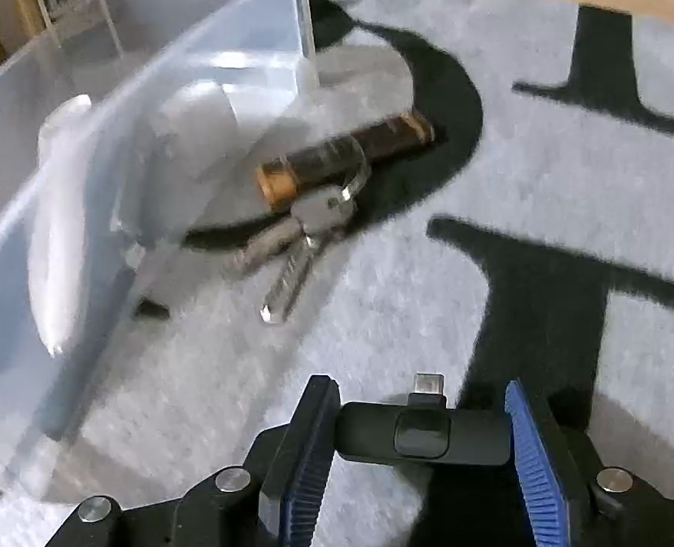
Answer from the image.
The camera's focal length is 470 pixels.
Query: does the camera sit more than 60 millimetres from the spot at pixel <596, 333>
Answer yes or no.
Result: yes
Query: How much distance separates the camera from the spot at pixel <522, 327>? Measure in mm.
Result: 145 millimetres.
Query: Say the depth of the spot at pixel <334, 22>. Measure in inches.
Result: Maybe 12.0 inches.
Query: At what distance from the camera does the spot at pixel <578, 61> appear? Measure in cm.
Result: 23.7 centimetres from the camera.
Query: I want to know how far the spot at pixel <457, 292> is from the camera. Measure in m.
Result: Its depth is about 0.158 metres.
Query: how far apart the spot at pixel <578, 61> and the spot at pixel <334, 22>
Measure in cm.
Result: That's roughly 17.0 centimetres.
